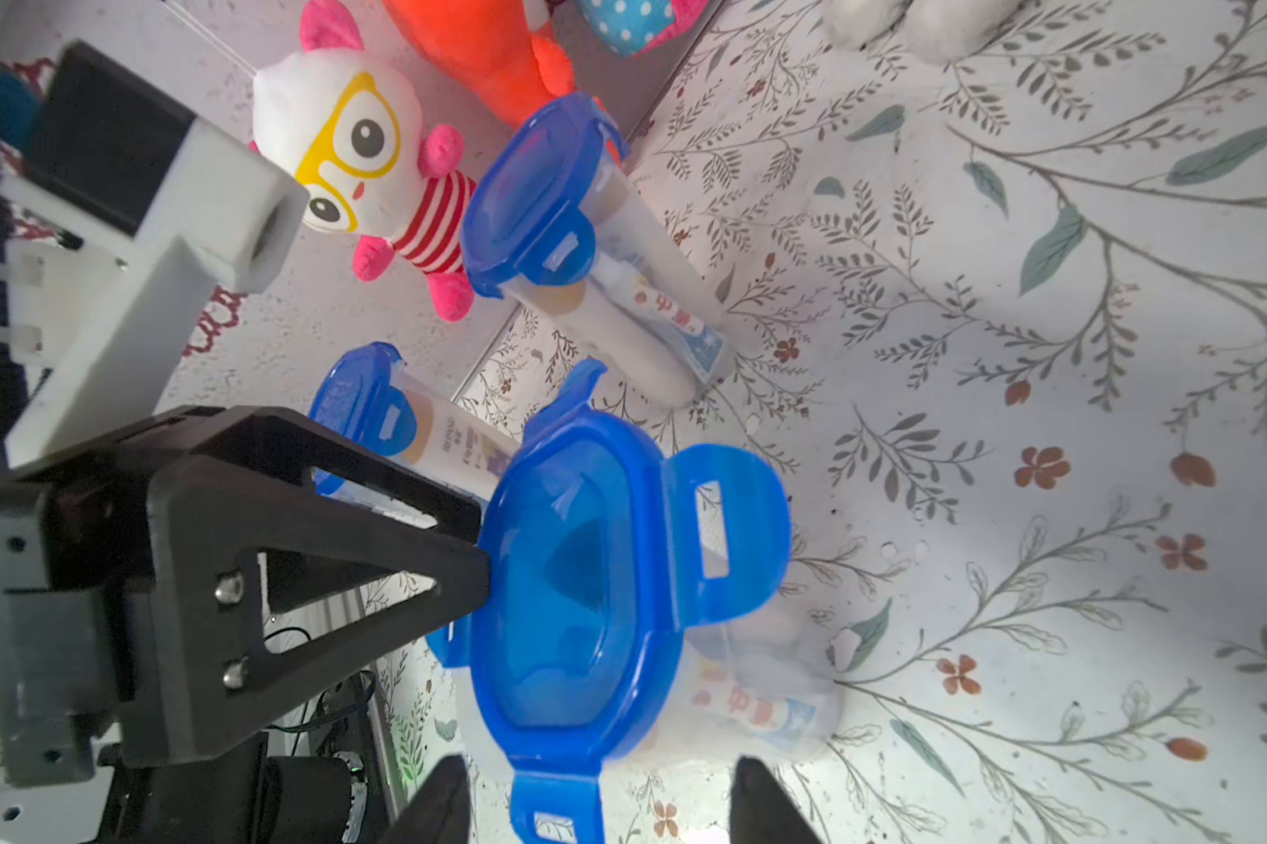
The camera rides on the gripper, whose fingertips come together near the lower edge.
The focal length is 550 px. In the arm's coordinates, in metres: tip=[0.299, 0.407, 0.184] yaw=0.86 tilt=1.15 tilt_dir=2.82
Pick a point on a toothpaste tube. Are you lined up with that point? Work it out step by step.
Toothpaste tube: at (746, 704)
Going straight down, the gripper lands at: (886, 815)
Offset right in the image ≈ -0.011 m
Offset up in the image ≈ 0.027 m
Image right, in the arm's axes = (cos(yaw), sin(yaw)) = (cos(0.86), sin(0.86)) = (0.652, 0.758)
Image up, in the arm's axes = (-sin(yaw), cos(yaw)) = (-0.758, 0.652)
Move = offset right · image right + offset up · image up = -0.011 · (0.652, 0.758) + 0.027 · (-0.758, 0.652) = (-0.028, 0.009) m
Target = tip + move = (0.299, 0.407) + (-0.028, 0.009) = (0.271, 0.416) m
Length of the move = √((-0.028)² + 0.009²) = 0.029 m
Lined up (within 0.02 m)? 0.029 ≥ 0.02, so no
